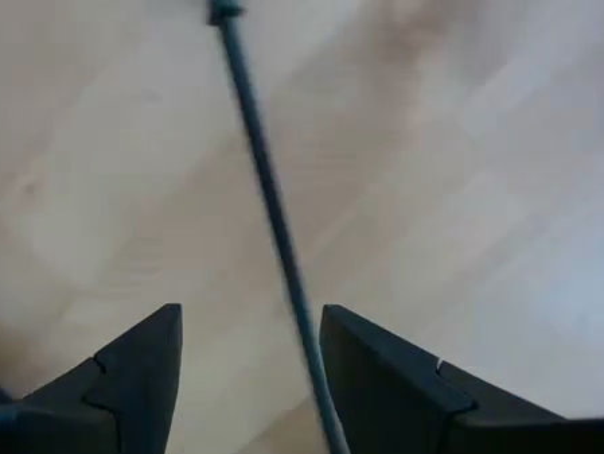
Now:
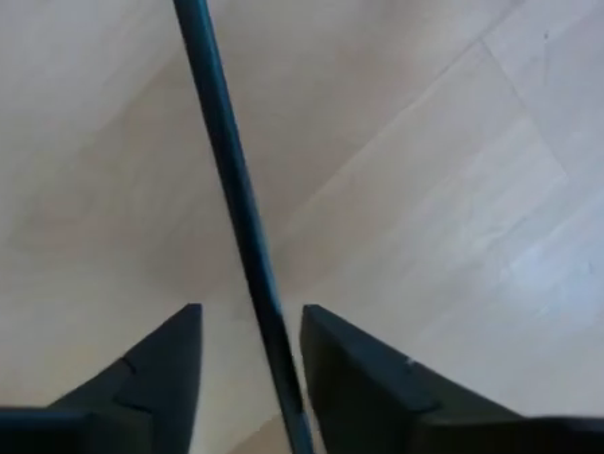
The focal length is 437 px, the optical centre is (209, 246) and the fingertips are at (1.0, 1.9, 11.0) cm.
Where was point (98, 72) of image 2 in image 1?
[187, 147]
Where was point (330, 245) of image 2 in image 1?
[348, 261]
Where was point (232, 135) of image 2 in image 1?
[274, 186]
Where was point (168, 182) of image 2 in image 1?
[233, 217]
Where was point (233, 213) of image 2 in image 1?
[277, 236]
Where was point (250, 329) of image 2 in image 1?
[289, 323]
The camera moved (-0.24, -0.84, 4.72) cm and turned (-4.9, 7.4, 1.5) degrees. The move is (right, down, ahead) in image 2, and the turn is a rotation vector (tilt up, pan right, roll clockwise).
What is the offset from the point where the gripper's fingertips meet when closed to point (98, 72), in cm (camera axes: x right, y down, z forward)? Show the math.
Same point in image 1: (187, 147)
Lens distortion: small
Without the rotation = (187, 147) rotated by (4.9, -7.4, -1.5) degrees = (125, 106)
Disparity in y = 106 - 72 = 34 px
Pixels from centre = 106 - 246 = -140 px
Depth = (focal length · move down - pixels from centre · move ahead) / disparity = (437 · (-0.84) - (-140) · 4.72) / 34 = (-367.08 - (-660.8)) / 34 = 293.72 / 34 = 8.6 cm
Right of the camera = (x - centre x) · depth / focal length = (98 - 209) · 8.6 / 437 = -2.2 cm
Down from the camera = (y - centre y) · depth / focal length = (72 - 246) · 8.6 / 437 = -3.4 cm
From the fingertips = (right, down, depth) - fingertips = (-2.2, -3.4, 8.6) - (1.0, 1.9, 11.0) = (-3.2, -5.3, -2.4) cm
Between the fingers? no
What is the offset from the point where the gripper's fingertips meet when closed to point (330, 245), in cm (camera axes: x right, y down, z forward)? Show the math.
Same point in image 1: (348, 261)
Lens distortion: small
Without the rotation = (348, 261) rotated by (4.9, -7.4, -1.5) degrees = (288, 221)
Disparity in x = 288 - 330 = -42 px
Pixels from centre = 288 - 209 = 79 px
Depth = (focal length · move right - pixels from centre · move ahead) / disparity = (437 · (-0.24) - 79 · 4.72) / (-42) = (-104.88 - 372.88) / (-42) = -477.76 / (-42) = 11.4 cm
Right of the camera = (x - centre x) · depth / focal length = (330 - 209) · 11.4 / 437 = 3.2 cm
Down from the camera = (y - centre y) · depth / focal length = (245 - 246) · 11.4 / 437 = 0.0 cm
From the fingertips = (right, down, depth) - fingertips = (3.2, 0.0, 11.4) - (1.0, 1.9, 11.0) = (2.2, -1.9, 0.4) cm
Between the fingers? maybe
